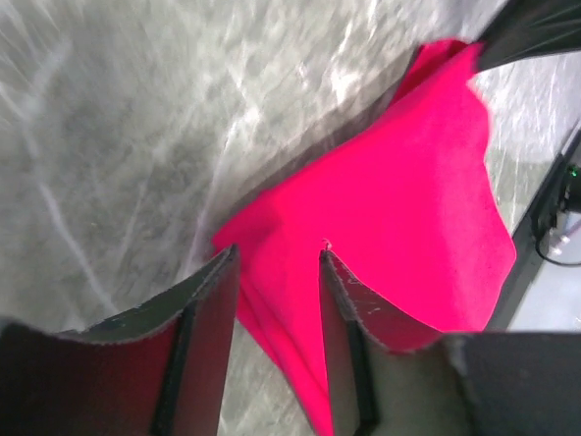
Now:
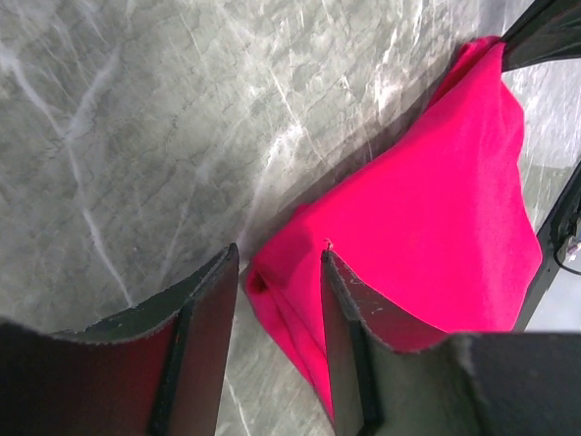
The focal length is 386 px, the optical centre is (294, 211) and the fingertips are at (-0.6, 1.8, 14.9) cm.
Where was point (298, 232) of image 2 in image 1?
[262, 215]
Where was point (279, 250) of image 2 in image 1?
[241, 231]
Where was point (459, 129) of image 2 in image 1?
[424, 125]
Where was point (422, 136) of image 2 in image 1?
[387, 129]
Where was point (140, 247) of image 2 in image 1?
[100, 223]
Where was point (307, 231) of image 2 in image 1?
[272, 214]
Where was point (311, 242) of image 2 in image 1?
[276, 225]
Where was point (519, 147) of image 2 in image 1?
[485, 145]
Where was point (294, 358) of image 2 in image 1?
[261, 341]
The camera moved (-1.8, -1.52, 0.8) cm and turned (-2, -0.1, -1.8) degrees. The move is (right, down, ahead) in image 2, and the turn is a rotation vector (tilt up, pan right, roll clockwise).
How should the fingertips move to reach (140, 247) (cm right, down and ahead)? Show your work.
In image 1: (100, 223)
Lens distortion: small
With the camera's turn undone = (100, 223) rotated by (2, 0.1, 1.8) degrees = (101, 203)
Parallax in y = 203 - 247 = -44 px
Pixels from centre = 203 - 211 = -8 px
Depth = (focal length · move down - pixels from centre · move ahead) / parallax = (386 · (-1.52) - (-8) · 0.8) / (-44) = (-586.72 - (-6.4)) / (-44) = -580.32 / (-44) = 13.2 cm
Right of the camera = (x - centre x) · depth / focal length = (140 - 294) · 13.2 / 386 = -5.3 cm
Down from the camera = (y - centre y) · depth / focal length = (247 - 211) · 13.2 / 386 = 1.2 cm
From the fingertips = (right, down, depth) - fingertips = (-5.3, 1.2, 13.2) - (-0.6, 1.8, 14.9) = (-4.7, -0.6, -1.7) cm
Between the fingers? maybe
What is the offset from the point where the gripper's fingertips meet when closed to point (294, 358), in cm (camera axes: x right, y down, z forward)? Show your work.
In image 1: (261, 341)
Lens distortion: small
With the camera's turn undone = (261, 341) rotated by (2, 0.1, 1.8) degrees = (258, 325)
Parallax in x = 258 - 294 = -36 px
Pixels from centre = 258 - 294 = -36 px
Depth = (focal length · move right - pixels from centre · move ahead) / parallax = (386 · (-1.8) - (-36) · 0.8) / (-36) = (-694.8 - (-28.8)) / (-36) = -666 / (-36) = 18.5 cm
Right of the camera = (x - centre x) · depth / focal length = (294 - 294) · 18.5 / 386 = 0.0 cm
Down from the camera = (y - centre y) · depth / focal length = (358 - 211) · 18.5 / 386 = 7.0 cm
From the fingertips = (right, down, depth) - fingertips = (0.0, 7.0, 18.5) - (-0.6, 1.8, 14.9) = (0.6, 5.2, 3.6) cm
Between the fingers? no
